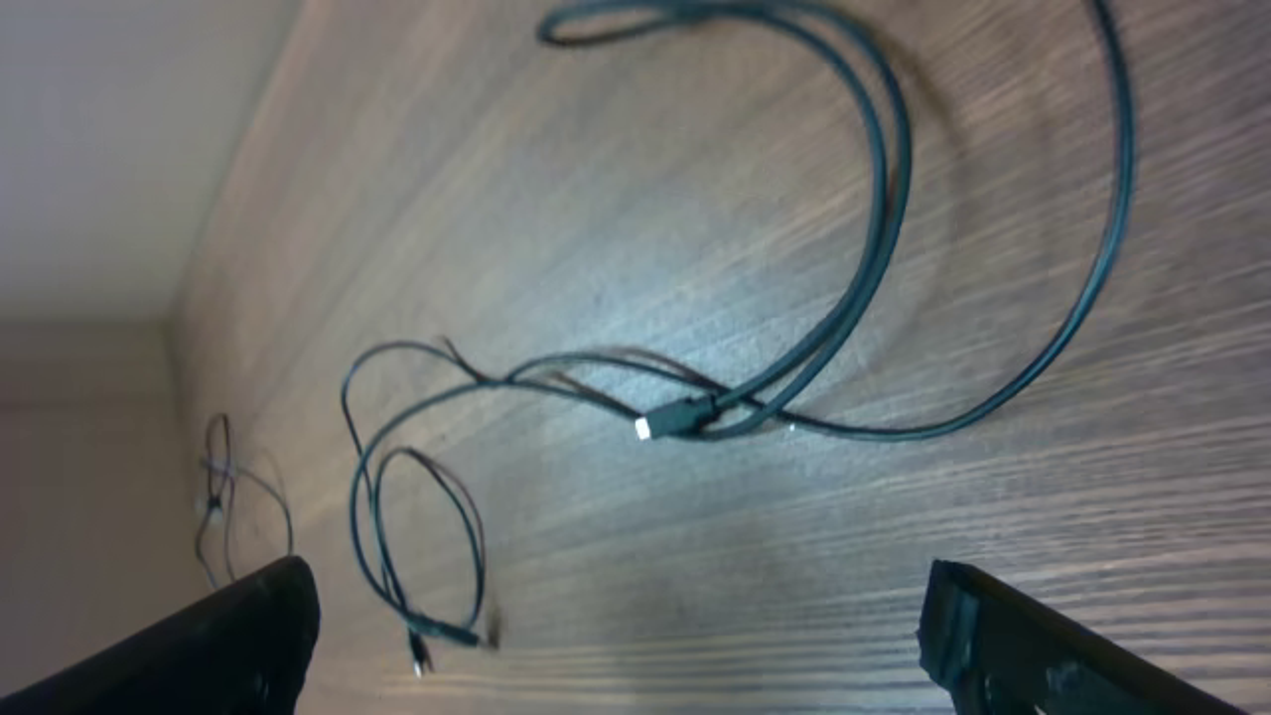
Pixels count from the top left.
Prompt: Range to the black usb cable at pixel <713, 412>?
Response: Around 0.25m.

